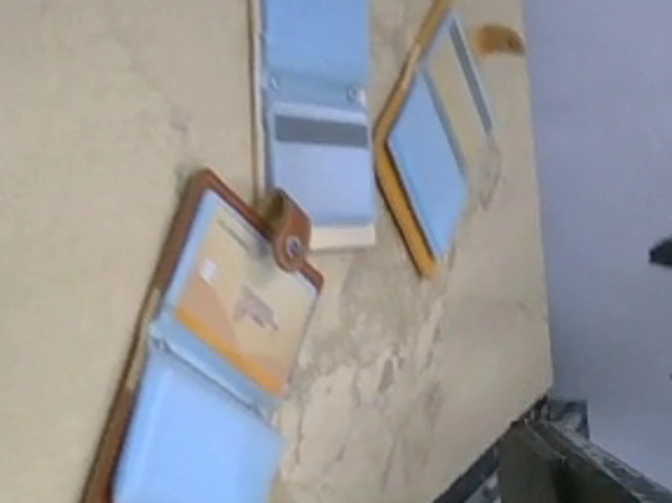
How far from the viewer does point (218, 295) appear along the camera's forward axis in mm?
426

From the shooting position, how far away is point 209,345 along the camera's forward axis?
1.391ft

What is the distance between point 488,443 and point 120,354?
38.3cm

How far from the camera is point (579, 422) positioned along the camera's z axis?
87.8cm

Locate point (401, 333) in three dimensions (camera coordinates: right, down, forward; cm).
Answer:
(3.8, 4.8, 59.4)

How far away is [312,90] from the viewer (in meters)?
0.503

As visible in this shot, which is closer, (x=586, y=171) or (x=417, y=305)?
(x=417, y=305)

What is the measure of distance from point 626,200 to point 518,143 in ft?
0.380

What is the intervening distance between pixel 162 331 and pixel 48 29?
125 mm

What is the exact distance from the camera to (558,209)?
33.44 inches

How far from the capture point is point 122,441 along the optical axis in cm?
37.7

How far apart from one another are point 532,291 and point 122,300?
46.6 centimetres

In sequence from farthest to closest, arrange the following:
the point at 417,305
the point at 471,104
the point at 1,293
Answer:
the point at 471,104, the point at 417,305, the point at 1,293

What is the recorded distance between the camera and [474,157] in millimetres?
669

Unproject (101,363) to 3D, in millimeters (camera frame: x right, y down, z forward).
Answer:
(-90, 43, 379)

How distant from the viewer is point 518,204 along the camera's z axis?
768 mm

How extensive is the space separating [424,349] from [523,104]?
250 millimetres

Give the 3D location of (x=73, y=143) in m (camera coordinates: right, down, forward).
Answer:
(-0.097, -0.040, 0.368)

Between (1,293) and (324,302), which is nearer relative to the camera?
(1,293)

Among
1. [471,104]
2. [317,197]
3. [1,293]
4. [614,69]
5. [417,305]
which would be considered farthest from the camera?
[614,69]

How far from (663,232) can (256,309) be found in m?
0.468

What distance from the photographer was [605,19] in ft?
2.628

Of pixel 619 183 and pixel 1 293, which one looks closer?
pixel 1 293
